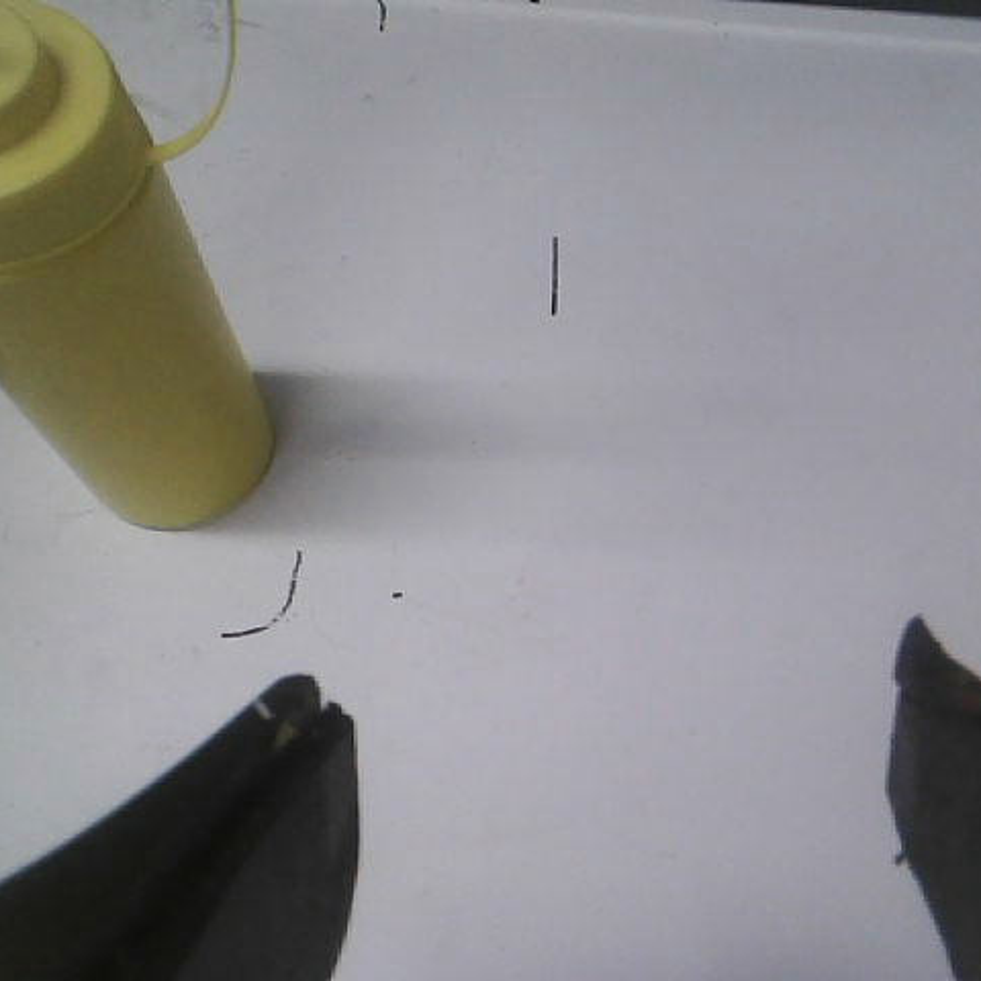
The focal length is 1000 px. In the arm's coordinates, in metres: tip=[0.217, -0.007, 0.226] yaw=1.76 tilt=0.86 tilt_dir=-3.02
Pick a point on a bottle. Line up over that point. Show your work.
Bottle: at (82, 297)
Spot straight below the gripper: (574, 912)
Error right in the image ≈ -0.115 m
Error up in the image ≈ 0.118 m
Image right, in the arm's axes = (cos(yaw), sin(yaw)) = (cos(1.76), sin(1.76)) = (-0.188, 0.982)
Image up, in the arm's axes = (-sin(yaw), cos(yaw)) = (-0.982, -0.188)
Move = error right * image right + error up * image up = -0.115 * (-0.188, 0.982) + 0.118 * (-0.982, -0.188) = (-0.094, -0.135) m
Goal = tip + move = (0.217, -0.007) + (-0.094, -0.135) = (0.123, -0.142) m
Length of the move = sqrt((-0.094)^2 + (-0.135)^2) = 0.165 m
Lined up before the move (within 0.02 m)? 0.165 >= 0.02, so no
